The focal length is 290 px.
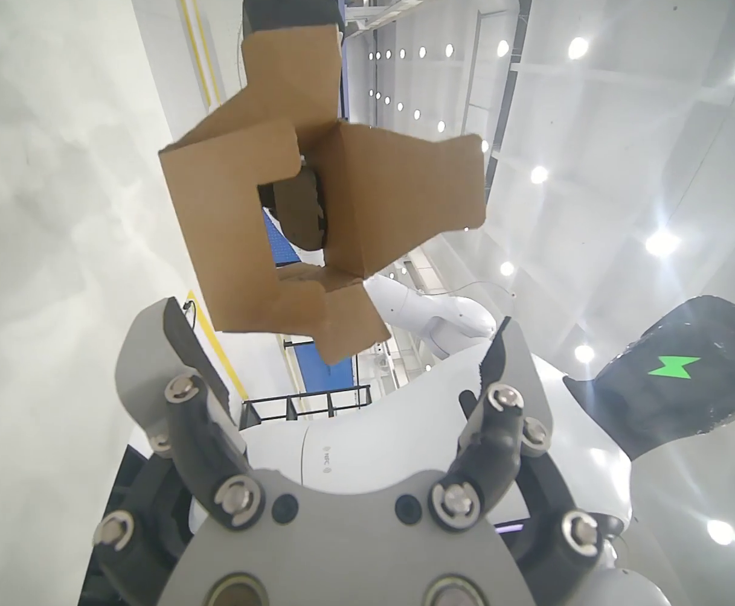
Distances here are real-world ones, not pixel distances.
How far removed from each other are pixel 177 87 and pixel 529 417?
8.835 feet

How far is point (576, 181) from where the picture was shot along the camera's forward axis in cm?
361.4

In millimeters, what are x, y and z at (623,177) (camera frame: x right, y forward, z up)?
(2824, 3150, 1386)

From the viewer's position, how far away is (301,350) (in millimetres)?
4376

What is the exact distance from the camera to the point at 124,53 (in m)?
0.368

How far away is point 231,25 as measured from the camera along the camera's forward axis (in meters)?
2.089

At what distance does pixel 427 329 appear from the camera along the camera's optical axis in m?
0.634

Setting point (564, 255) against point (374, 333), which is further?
point (564, 255)

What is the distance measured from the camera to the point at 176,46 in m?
1.840

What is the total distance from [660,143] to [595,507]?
408.5 centimetres

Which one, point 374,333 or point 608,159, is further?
point 608,159

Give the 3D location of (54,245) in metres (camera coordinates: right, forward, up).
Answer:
(-0.309, 0.251, 0.057)

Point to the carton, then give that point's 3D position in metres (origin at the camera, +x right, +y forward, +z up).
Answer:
(392, 194), at (0.012, 0.133, 0.050)

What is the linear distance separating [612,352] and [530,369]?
15.120 ft

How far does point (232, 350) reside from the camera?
230.7cm

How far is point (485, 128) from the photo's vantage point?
15.240 ft

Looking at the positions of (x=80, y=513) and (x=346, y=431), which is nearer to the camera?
(x=80, y=513)

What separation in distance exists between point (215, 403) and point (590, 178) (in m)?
4.601
